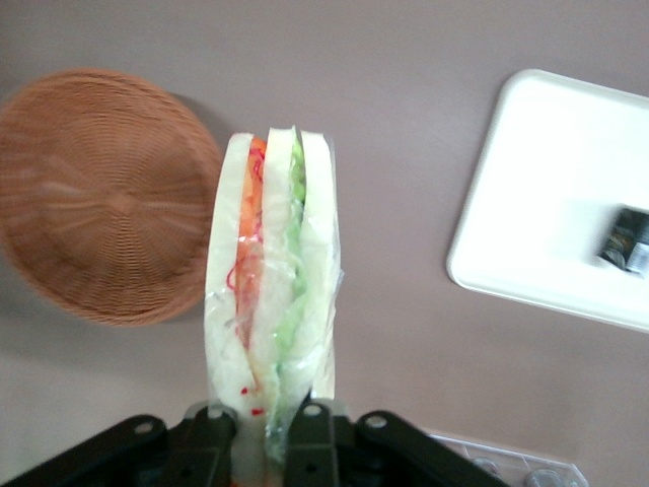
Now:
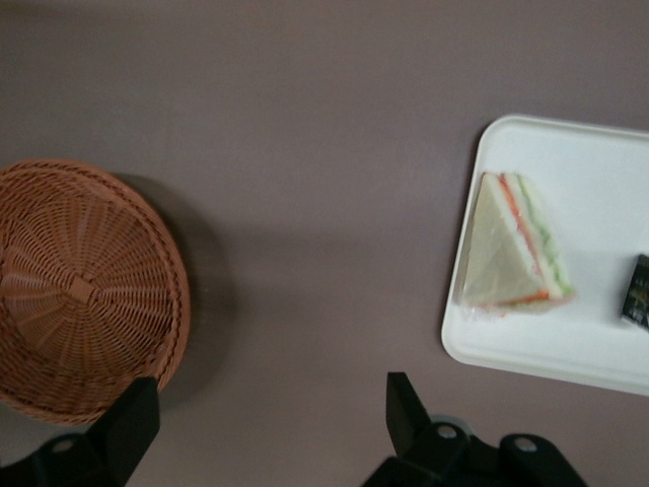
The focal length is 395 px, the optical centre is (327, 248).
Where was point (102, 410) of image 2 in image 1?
[144, 311]
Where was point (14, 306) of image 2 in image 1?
[54, 214]
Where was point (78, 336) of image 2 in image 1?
[117, 245]
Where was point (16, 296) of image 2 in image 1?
[57, 204]
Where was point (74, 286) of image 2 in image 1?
[116, 198]
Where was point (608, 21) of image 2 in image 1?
out of view
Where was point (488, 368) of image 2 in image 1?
[482, 294]
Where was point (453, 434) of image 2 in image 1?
on the gripper
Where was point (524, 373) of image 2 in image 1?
[512, 300]
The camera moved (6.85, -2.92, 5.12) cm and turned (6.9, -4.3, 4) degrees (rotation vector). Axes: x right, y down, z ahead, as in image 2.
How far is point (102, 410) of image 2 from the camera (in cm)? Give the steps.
Same point in image 1: (144, 311)
Lens distortion: small
Without the rotation = (144, 311) rotated by (-6.9, 4.3, -4) degrees = (181, 370)
Disparity in x = 181 - 102 = 79 px
Pixels from centre = 181 - 327 = -146 px
Depth = (focal length * move right - pixels from centre * move ahead) / disparity = (395 * 6.85 - (-146) * 5.12) / 79 = (2705.75 - (-747.52)) / 79 = 3453.27 / 79 = 43.7 cm
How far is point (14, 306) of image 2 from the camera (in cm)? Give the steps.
Same point in image 1: (54, 214)
Lens distortion: small
Without the rotation = (54, 214) rotated by (-6.9, 4.3, -4) degrees = (96, 279)
Disparity in x = 96 - 14 = 82 px
Pixels from centre = 96 - 327 = -231 px
Depth = (focal length * move right - pixels from centre * move ahead) / disparity = (395 * 6.85 - (-231) * 5.12) / 82 = (2705.75 - (-1182.72)) / 82 = 3888.47 / 82 = 47.4 cm
